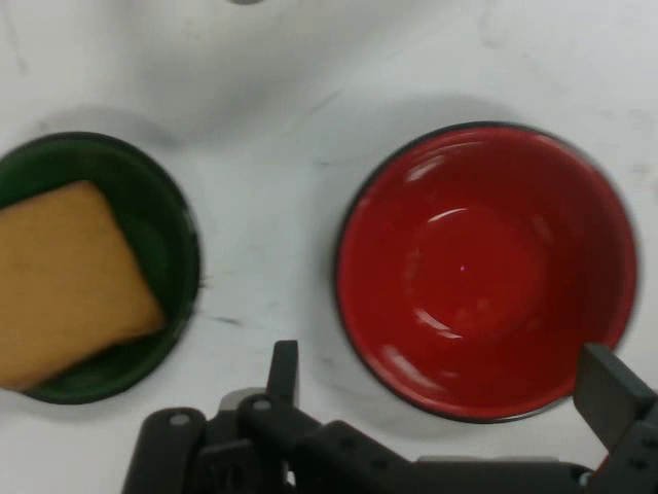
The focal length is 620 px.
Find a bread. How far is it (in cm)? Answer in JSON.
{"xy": [67, 277], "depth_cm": 36.9}
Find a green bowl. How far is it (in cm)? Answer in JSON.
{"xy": [172, 232], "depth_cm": 37.9}
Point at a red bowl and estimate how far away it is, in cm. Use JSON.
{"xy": [483, 269], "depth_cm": 38.0}
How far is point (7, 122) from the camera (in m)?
0.423
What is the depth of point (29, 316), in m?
0.359
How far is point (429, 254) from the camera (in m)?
0.383
